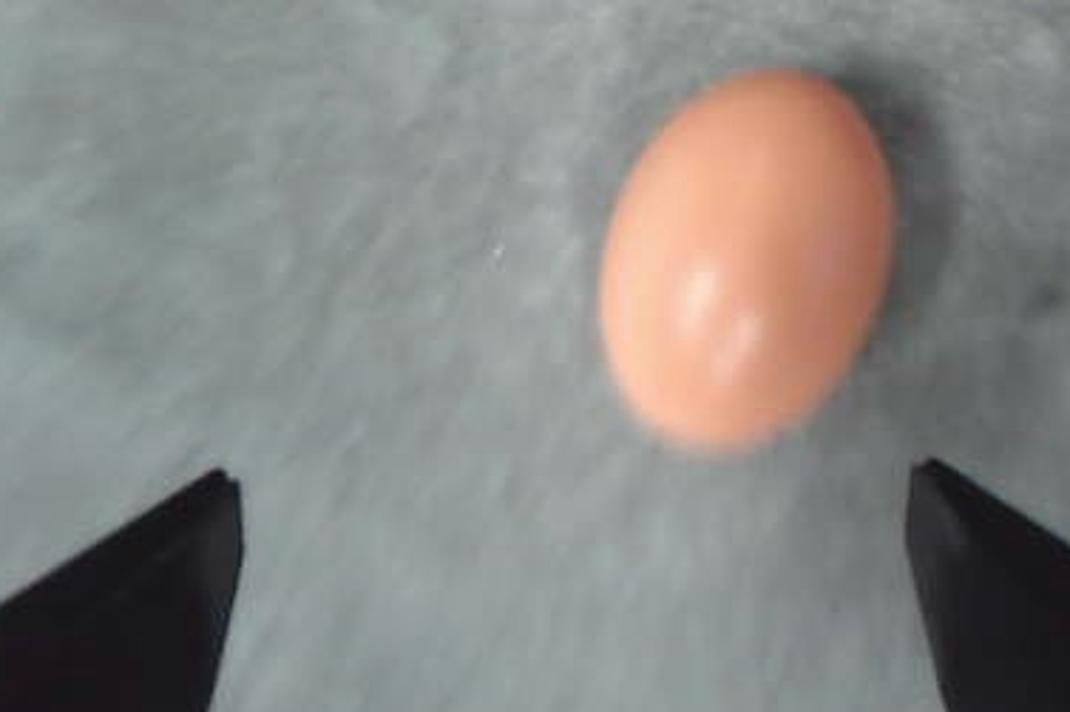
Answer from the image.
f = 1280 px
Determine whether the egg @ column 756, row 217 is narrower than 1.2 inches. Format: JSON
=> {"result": false}
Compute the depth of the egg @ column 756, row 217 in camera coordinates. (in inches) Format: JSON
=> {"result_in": 7.3}
